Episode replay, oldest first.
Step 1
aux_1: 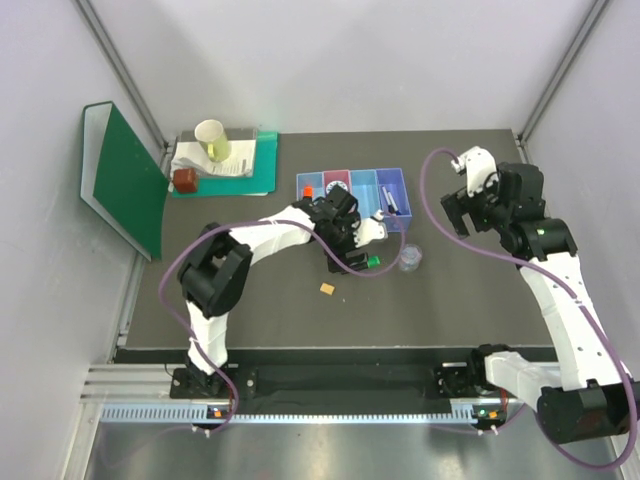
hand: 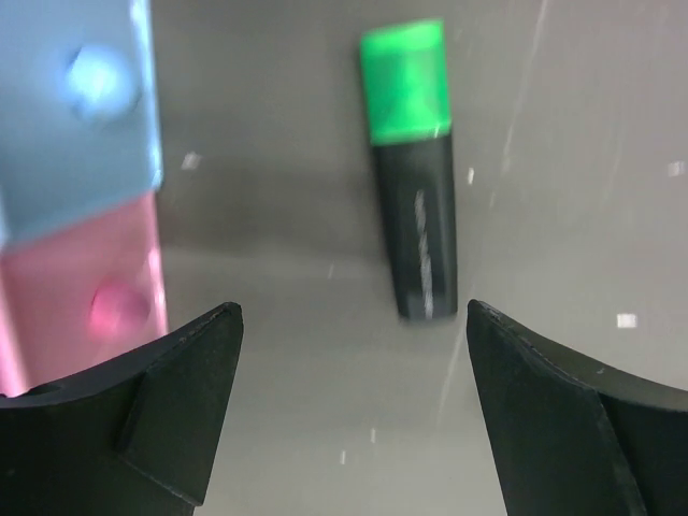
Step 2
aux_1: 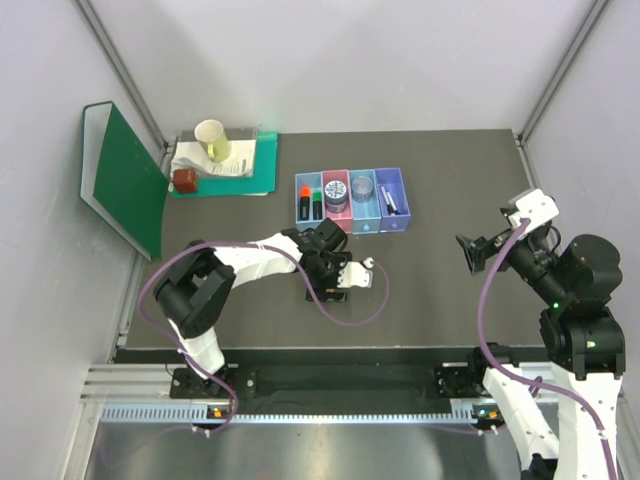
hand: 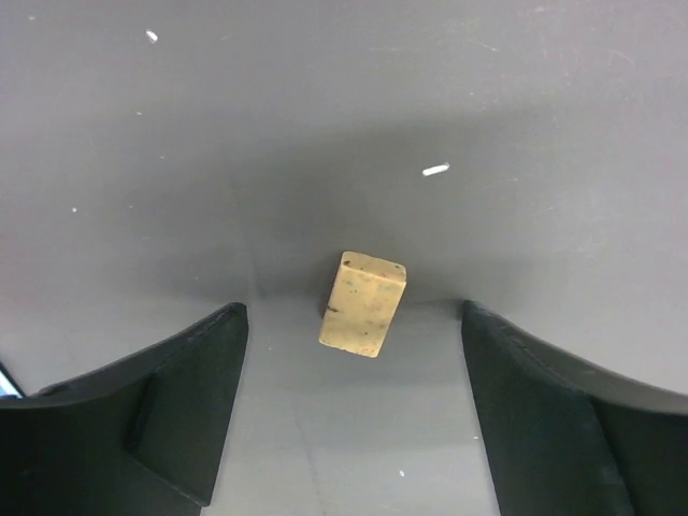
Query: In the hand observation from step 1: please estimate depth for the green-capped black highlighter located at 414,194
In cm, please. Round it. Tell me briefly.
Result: Roughly 14 centimeters.
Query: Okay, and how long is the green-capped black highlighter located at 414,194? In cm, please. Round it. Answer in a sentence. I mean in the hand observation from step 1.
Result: It comes to about 10 centimeters.
